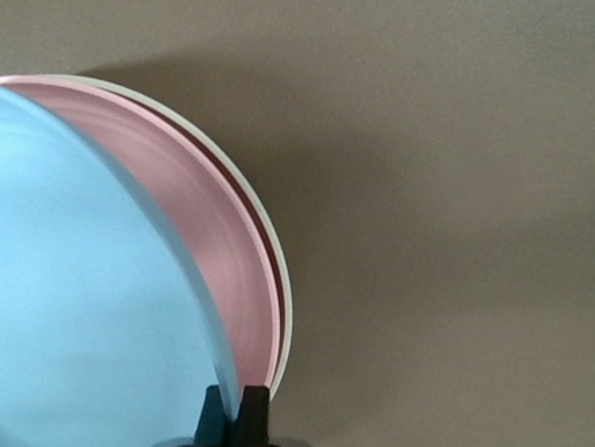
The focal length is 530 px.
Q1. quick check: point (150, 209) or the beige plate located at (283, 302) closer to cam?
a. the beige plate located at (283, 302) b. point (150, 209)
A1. b.

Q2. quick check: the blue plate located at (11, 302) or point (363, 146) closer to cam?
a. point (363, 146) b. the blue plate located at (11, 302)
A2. b.

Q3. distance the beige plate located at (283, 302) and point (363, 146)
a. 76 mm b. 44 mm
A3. a.

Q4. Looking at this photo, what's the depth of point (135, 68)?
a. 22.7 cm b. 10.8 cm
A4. a.

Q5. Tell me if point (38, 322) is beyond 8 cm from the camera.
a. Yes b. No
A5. a.

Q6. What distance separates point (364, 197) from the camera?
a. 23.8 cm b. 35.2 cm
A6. a.

